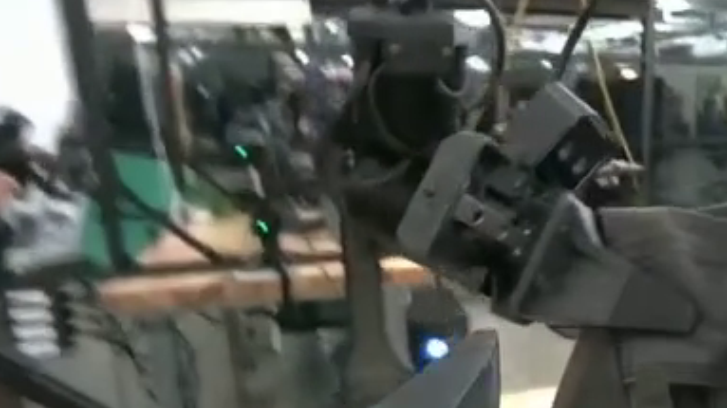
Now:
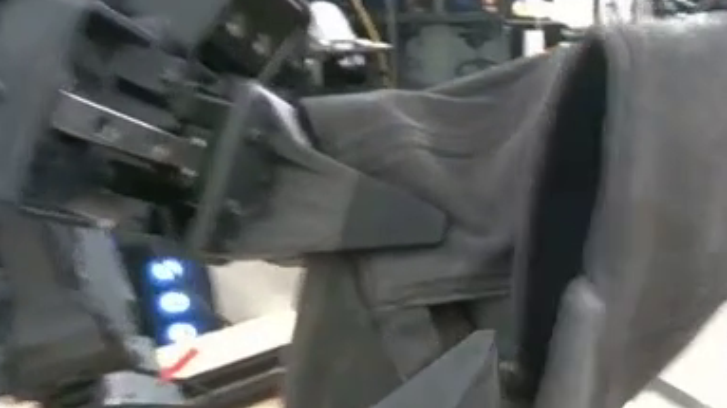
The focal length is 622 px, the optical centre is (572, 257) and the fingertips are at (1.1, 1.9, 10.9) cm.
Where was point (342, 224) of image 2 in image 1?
[613, 306]
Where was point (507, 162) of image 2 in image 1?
out of view
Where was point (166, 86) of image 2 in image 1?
[514, 192]
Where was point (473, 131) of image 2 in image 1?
out of view
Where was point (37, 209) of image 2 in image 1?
[427, 267]
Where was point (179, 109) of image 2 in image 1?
[519, 208]
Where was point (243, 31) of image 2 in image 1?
[569, 156]
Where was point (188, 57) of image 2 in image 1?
[530, 173]
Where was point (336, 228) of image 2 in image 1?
[609, 308]
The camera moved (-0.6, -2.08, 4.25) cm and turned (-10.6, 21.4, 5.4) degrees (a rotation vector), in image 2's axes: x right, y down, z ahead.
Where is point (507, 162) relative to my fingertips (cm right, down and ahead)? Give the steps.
Same point in image 1: out of view, so can't triangulate
Estimated depth: about 22.1 cm
Right of the camera = (x - centre x) * depth / focal length = (507 - 572) * 22.1 / 622 = -2.3 cm
Down from the camera = (y - centre y) * depth / focal length = (162 - 257) * 22.1 / 622 = -3.4 cm
Offset = (right, down, depth) - fingertips = (-2.3, -3.4, 22.1) - (1.1, 1.9, 10.9) = (-3.4, -5.3, 11.2) cm
Would closing now pinch that exact spot? no
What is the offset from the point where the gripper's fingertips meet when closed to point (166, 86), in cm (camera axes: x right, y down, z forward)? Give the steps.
Same point in image 1: (514, 192)
Lens distortion: too large to triangulate
Estimated depth: about 20.1 cm
Right of the camera: about -13.3 cm
Down from the camera: about -5.6 cm
Offset = (right, down, depth) - fingertips = (-13.3, -5.6, 20.1) - (1.1, 1.9, 10.9) = (-14.4, -7.5, 9.2) cm
Would closing now pinch that exact spot? no
